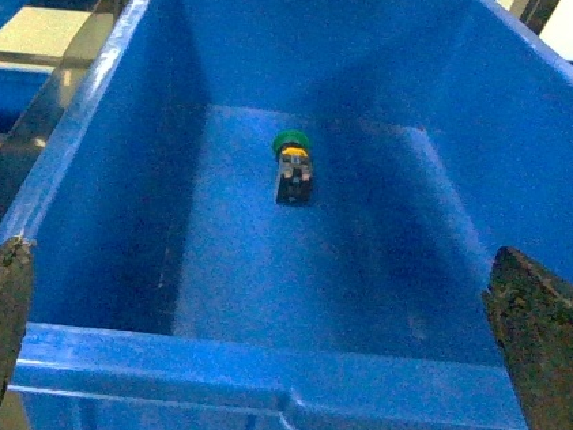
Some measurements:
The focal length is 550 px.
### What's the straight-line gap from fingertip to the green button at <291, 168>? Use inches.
16.3

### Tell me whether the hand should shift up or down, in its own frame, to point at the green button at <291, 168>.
down

